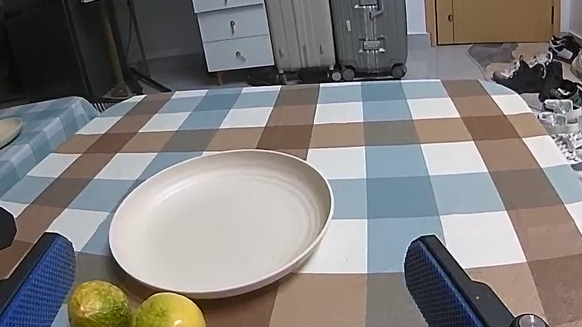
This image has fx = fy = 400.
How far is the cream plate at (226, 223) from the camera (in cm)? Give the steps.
True span ≈ 21.4 cm
Edge pixels: (112, 253), (331, 195)
Span in the image = √((331 - 112)² + (253 - 195)²) = 227 px
Depth = focal length · true span / span in the image = 400 · 21.4 / 227 = 37.7 cm
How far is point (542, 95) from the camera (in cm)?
147.0
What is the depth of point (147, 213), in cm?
41.1
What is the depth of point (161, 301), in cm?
25.4
